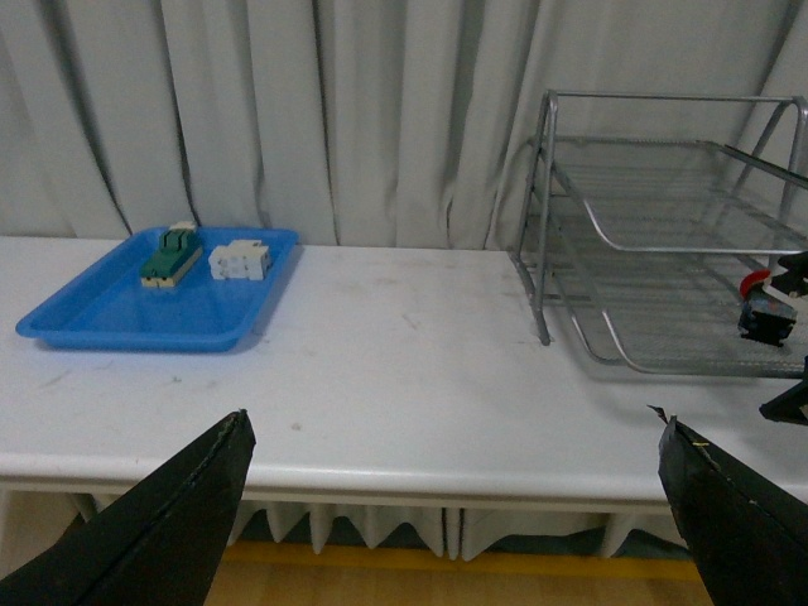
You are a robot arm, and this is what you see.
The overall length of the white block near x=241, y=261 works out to 3.4 inches.
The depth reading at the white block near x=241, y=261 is 27.6 inches.
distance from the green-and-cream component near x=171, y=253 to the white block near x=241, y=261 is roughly 4.9 inches
